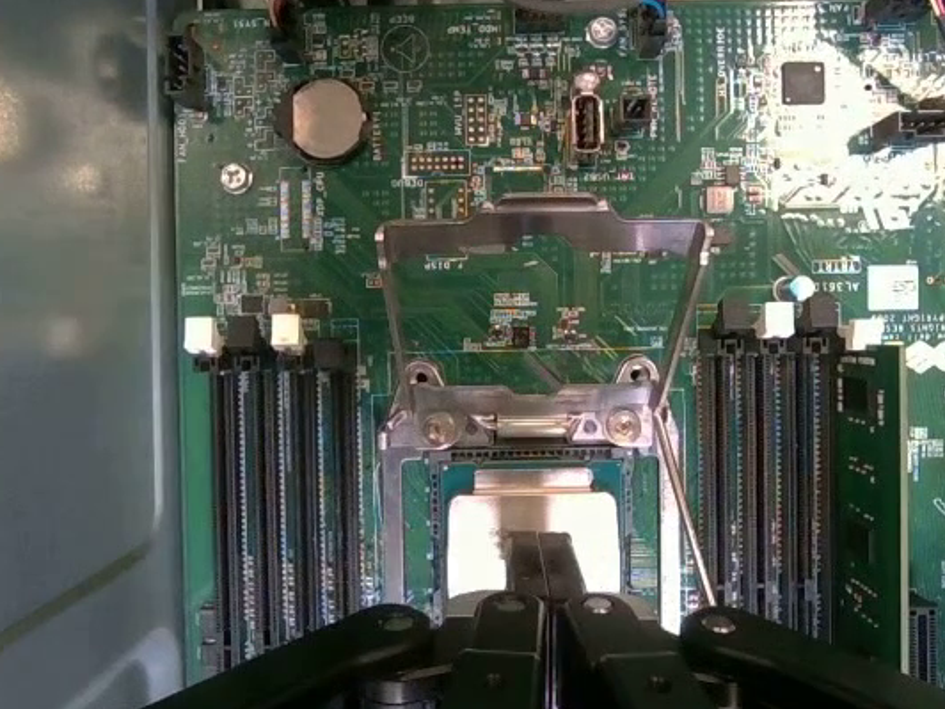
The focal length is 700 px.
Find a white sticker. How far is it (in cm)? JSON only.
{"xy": [890, 283], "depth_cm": 17.9}
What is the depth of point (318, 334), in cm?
18.0
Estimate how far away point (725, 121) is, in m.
0.18
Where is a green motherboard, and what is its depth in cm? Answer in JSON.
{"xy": [867, 446], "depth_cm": 15.9}
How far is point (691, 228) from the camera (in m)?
0.13
